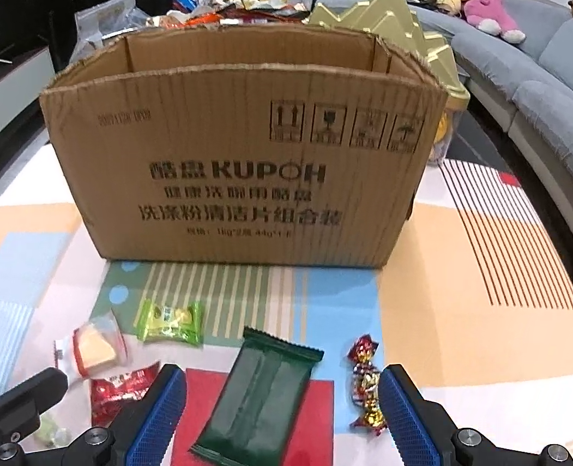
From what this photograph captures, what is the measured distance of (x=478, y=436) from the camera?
0.066 m

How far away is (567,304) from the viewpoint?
0.820 ft

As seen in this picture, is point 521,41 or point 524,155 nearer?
point 524,155

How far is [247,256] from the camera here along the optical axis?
9.73 inches

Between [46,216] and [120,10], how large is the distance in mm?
410

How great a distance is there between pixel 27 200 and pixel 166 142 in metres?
0.278

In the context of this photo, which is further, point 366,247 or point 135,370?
point 366,247

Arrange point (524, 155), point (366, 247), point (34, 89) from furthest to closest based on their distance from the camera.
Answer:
point (34, 89) > point (524, 155) > point (366, 247)

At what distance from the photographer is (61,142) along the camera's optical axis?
0.167 m

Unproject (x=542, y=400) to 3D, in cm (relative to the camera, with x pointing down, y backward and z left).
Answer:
(12.4, -18.4, -20.6)

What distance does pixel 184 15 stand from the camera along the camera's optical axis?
1.663ft

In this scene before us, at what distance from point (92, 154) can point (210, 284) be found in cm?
12.8

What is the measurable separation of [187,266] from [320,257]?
4.10 inches

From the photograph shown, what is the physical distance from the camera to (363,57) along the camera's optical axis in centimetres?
26.9

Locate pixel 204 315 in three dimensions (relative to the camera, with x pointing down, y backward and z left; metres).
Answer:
(0.058, -0.228, 0.058)

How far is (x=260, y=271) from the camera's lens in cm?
25.7

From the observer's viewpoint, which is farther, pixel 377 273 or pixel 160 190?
pixel 377 273

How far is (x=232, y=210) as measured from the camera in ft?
0.700

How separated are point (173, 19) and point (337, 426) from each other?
1.808 feet

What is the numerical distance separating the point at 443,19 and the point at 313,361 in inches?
81.98

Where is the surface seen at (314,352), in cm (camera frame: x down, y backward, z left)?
(7.4, -20.0, -1.8)

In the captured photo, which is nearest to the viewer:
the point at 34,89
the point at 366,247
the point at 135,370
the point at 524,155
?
the point at 135,370

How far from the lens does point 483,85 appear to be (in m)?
1.234
